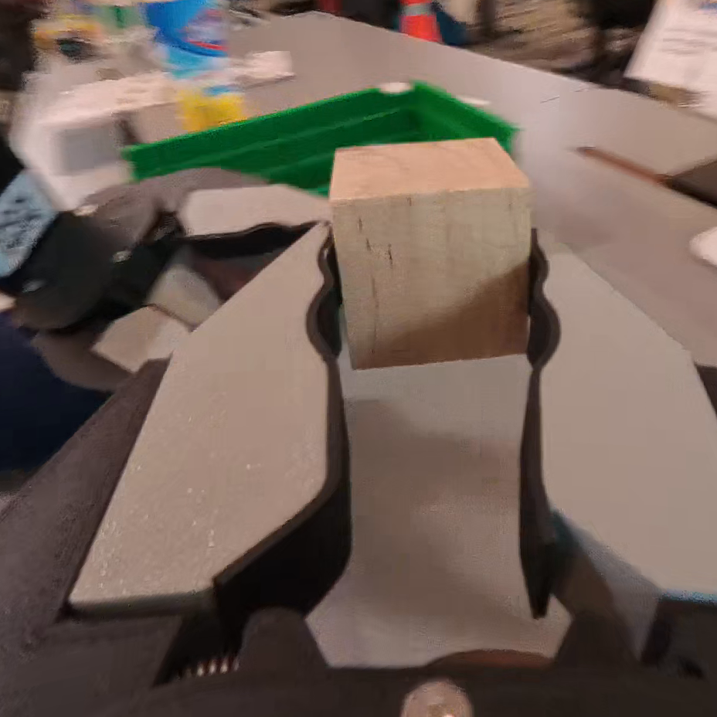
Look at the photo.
Estimate, in the real 3D scene, the distance from the wooden cube at pixel <429, 248> to point <611, 62>. Roughly is fine. Tell me briefly.
About 369 centimeters apart.

From where the camera sits, does point <507, 87> lie nearer than the wooden cube at pixel <429, 248>? (Y/N)
N

how far apart point <423, 341> and point <316, 256>
Roughly is fine. Tell me briefly.
Straight line: 3 centimeters.

Determine the additional camera distance of point <316, 256> over point <83, 640>. Roughly is fine. Tell me briefly.
Roughly 5 centimeters farther from the camera.

How far do you reckon point <658, 590> is from point <689, 366>? Roughly is fine. Tell me briefly.
I get 4 centimeters.

Which sits closer to the camera, point <611, 62> or point <658, 590>, in this frame? Tell me briefly.
Point <658, 590> is nearer the lens.

